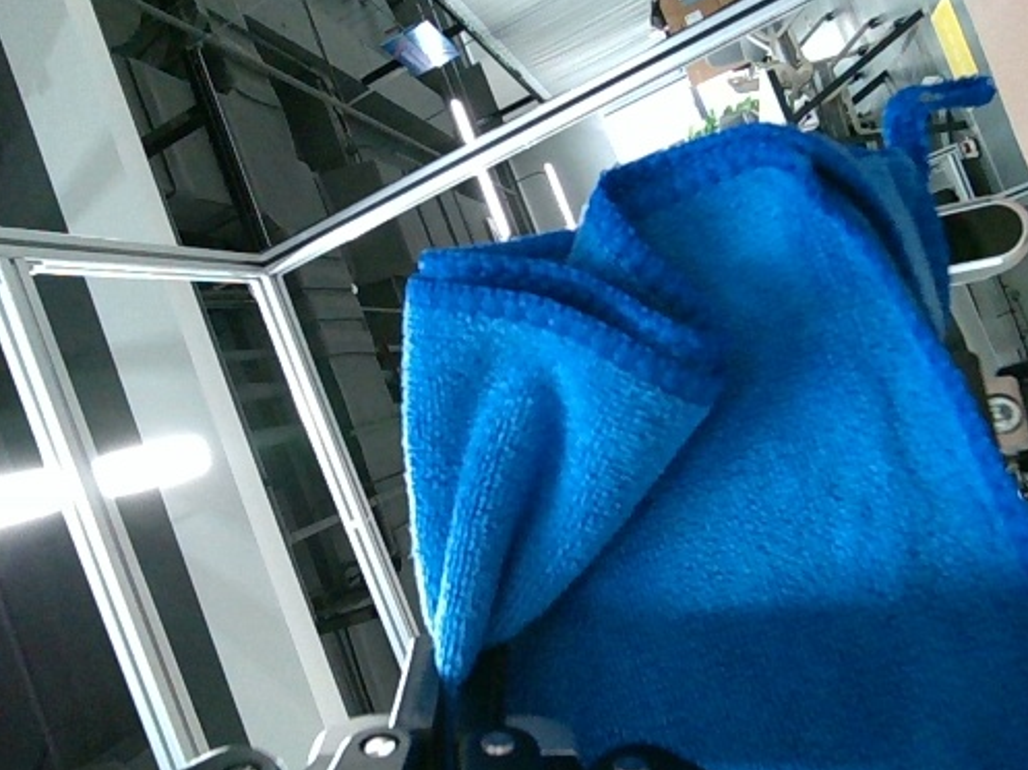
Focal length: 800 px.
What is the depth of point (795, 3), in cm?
105.2
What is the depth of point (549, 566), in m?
0.143
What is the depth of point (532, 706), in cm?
14.6
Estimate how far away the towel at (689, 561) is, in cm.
14.1
